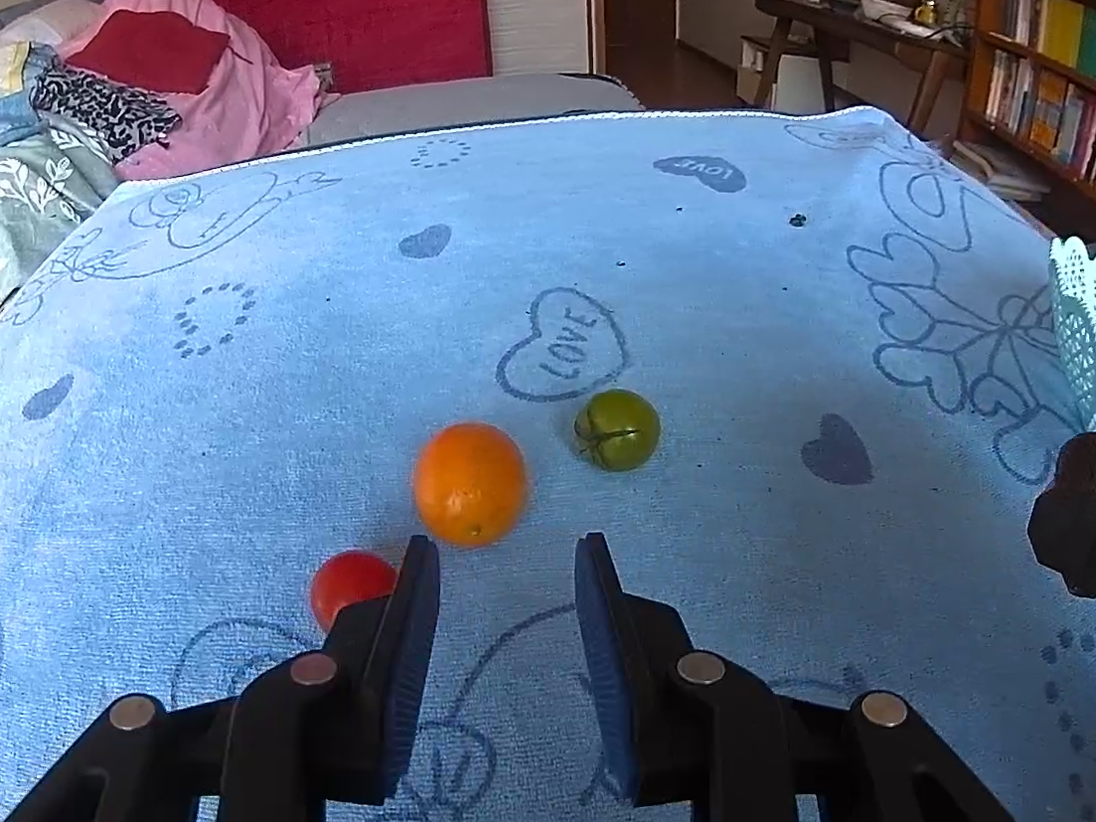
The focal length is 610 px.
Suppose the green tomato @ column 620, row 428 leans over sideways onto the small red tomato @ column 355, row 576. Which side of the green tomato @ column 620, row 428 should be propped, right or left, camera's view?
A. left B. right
A

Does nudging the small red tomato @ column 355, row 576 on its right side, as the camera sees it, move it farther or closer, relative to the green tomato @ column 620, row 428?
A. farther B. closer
A

